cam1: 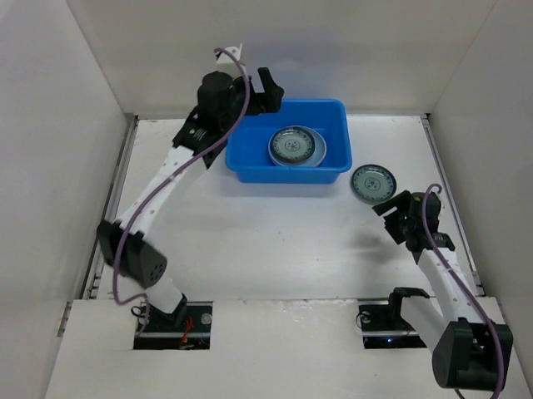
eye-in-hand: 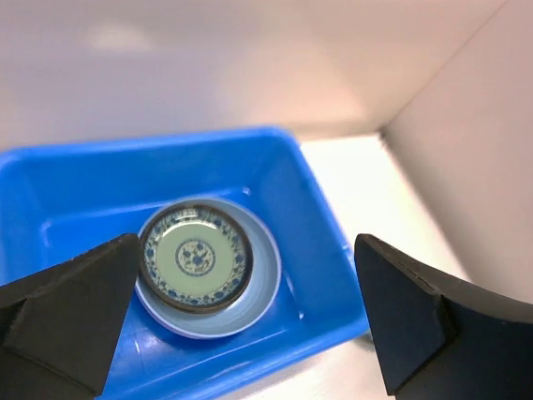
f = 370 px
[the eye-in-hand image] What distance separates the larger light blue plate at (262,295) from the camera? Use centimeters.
~50.1 cm

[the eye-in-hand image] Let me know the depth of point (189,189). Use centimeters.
~56.4 cm

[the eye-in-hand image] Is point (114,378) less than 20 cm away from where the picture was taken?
no

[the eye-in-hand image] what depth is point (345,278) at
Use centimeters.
~47.4 cm

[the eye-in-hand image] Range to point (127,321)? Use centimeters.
~45.5 cm

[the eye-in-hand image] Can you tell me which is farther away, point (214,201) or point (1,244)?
point (214,201)

